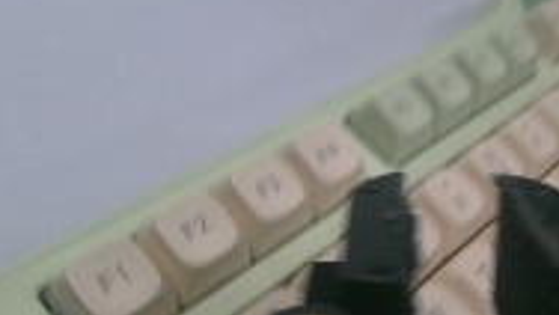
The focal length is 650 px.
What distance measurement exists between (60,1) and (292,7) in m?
0.082

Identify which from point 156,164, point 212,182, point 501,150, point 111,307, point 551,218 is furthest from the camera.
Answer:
point 156,164

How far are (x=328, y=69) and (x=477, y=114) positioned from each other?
6.9 centimetres

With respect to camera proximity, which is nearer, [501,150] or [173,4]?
[501,150]

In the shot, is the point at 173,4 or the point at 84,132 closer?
the point at 84,132

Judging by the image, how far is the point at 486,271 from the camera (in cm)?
14.2

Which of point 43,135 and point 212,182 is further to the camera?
point 43,135

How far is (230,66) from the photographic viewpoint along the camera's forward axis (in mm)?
232

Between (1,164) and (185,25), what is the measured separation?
8.5 cm

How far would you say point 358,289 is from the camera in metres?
0.078

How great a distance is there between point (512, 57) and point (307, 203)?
91mm

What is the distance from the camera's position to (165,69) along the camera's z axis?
8.88 inches

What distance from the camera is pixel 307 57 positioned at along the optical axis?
242mm

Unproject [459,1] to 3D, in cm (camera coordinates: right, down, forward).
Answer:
(8.1, -7.0, 28.7)

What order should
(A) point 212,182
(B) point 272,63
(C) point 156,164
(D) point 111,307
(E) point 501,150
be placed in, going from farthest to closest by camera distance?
(B) point 272,63, (C) point 156,164, (E) point 501,150, (A) point 212,182, (D) point 111,307

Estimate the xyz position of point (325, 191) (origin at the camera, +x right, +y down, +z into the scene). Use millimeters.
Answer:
(11, 8, 149)

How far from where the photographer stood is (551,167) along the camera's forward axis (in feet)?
0.573

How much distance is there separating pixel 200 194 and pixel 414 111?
64 millimetres

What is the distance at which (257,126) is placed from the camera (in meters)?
0.213

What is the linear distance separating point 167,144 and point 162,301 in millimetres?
84

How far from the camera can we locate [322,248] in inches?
5.60

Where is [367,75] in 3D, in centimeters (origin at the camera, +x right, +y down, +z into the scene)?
(3.3, -3.0, 24.0)

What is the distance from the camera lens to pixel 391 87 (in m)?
0.172
